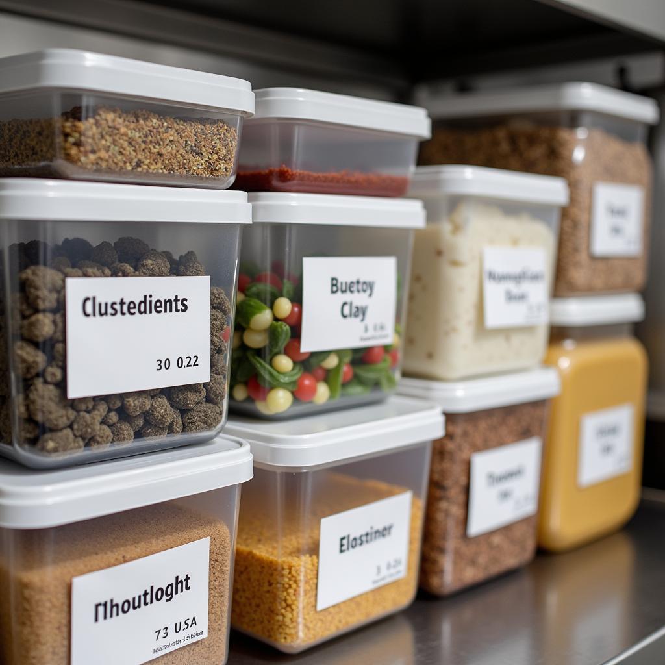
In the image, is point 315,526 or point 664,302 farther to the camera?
point 664,302

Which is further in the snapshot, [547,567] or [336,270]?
[547,567]

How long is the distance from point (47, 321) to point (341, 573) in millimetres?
384

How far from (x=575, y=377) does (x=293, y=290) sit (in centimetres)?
49

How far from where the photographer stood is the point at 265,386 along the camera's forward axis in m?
0.82

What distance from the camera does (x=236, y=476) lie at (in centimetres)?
73

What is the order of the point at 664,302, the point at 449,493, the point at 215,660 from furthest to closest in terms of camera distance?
the point at 664,302
the point at 449,493
the point at 215,660

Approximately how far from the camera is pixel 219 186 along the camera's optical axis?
719mm

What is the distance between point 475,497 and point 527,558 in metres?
0.16

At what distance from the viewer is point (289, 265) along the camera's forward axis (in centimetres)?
80

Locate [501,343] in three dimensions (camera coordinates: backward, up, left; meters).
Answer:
(-1.03, -0.01, -0.20)

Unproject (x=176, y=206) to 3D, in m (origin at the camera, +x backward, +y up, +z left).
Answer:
(-0.68, 0.10, 0.12)

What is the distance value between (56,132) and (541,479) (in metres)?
0.77

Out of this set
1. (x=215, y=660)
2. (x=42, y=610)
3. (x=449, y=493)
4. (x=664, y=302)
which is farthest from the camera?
(x=664, y=302)

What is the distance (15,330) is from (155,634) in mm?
260

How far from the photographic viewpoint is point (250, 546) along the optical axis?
32.0 inches

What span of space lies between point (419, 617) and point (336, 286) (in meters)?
0.38

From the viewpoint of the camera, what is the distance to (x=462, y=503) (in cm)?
98

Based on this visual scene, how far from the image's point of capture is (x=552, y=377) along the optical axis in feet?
3.56

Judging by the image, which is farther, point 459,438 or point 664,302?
point 664,302

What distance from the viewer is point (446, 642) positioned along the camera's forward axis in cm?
88

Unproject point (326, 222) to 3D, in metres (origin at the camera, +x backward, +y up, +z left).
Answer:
(-0.81, 0.10, 0.01)

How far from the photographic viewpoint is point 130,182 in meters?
0.66
